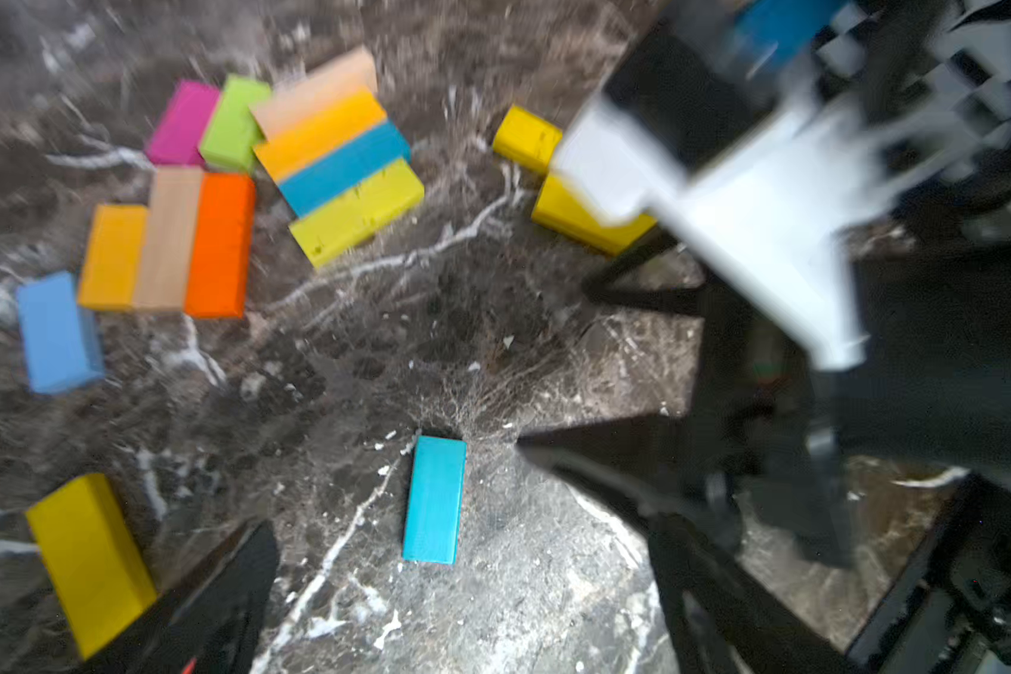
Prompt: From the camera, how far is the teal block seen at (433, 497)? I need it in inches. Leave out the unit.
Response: 8.9

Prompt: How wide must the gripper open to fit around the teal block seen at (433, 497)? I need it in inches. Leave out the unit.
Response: 1.2

